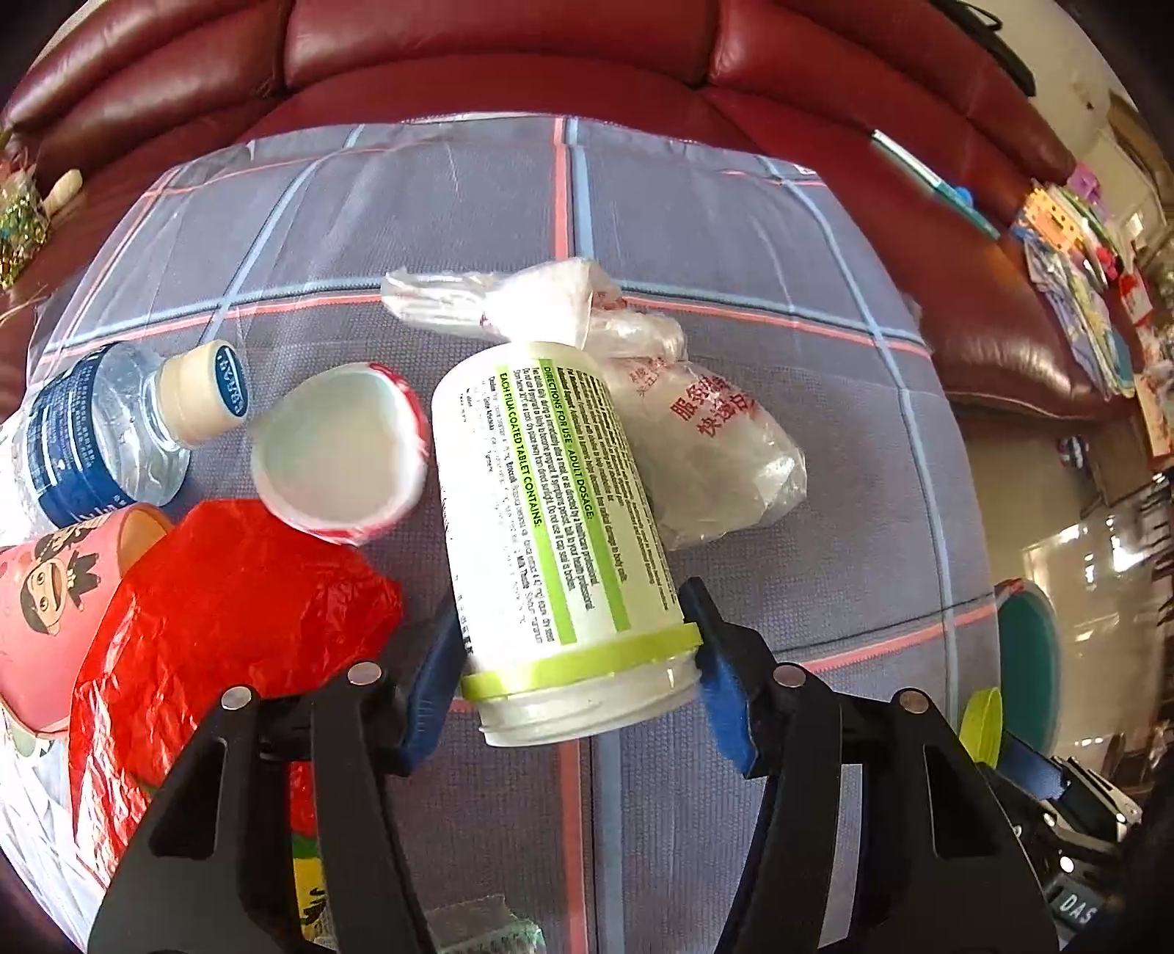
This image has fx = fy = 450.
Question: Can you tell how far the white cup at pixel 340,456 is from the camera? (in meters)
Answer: Its depth is about 0.120 m.

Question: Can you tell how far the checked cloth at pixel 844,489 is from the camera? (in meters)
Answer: Its depth is about 0.157 m.

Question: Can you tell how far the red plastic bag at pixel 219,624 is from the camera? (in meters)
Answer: Its depth is about 0.077 m.

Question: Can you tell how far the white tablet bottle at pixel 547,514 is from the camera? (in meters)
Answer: Its depth is about 0.087 m.

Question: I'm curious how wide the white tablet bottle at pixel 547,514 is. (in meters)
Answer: I'd estimate 0.046 m.

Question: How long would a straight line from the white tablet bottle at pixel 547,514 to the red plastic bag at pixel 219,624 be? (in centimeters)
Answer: Best guess: 8.2 cm.

